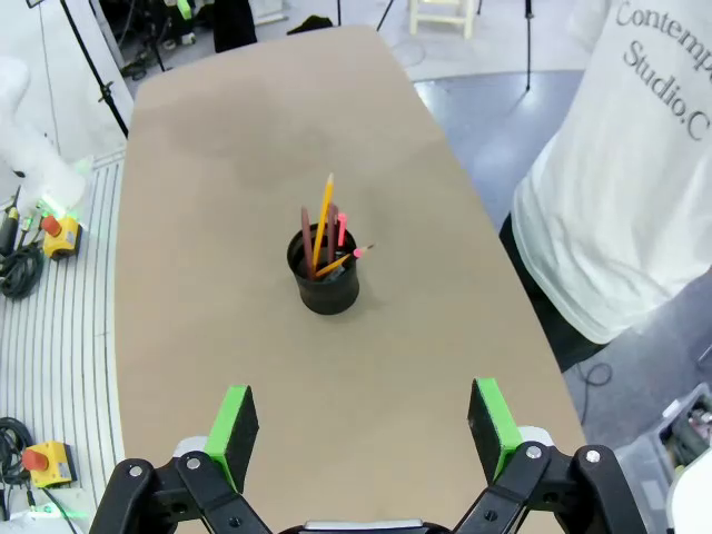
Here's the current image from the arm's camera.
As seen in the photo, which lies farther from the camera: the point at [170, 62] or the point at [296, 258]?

the point at [170, 62]

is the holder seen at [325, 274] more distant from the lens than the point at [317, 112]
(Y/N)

N

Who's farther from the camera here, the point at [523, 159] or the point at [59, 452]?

the point at [523, 159]

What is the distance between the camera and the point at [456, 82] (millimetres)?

roughly 2221 mm

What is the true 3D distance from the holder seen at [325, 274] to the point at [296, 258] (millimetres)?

roughly 43 mm

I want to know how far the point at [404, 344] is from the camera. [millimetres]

roughly 516 mm

